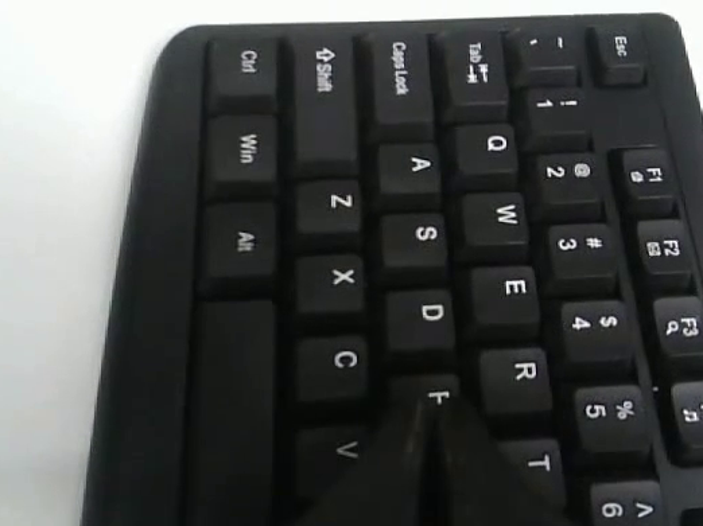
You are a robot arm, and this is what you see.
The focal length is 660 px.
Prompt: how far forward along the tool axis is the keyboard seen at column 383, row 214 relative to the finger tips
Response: Something like 4.9 cm.

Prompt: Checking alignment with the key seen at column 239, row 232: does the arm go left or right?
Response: Left, no doubt.

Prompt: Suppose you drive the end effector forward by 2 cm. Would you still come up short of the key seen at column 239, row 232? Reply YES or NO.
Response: YES

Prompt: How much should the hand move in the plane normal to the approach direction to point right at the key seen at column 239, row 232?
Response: Go 4.2 cm left and 3.5 cm up.

